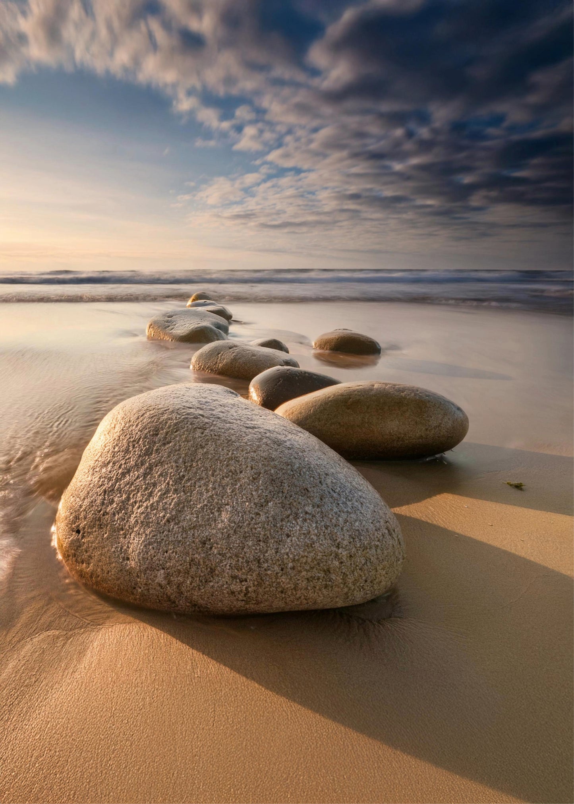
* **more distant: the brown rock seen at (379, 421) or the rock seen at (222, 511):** The brown rock
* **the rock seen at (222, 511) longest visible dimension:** 77.5 centimeters
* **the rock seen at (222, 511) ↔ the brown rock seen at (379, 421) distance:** 87.0 centimeters
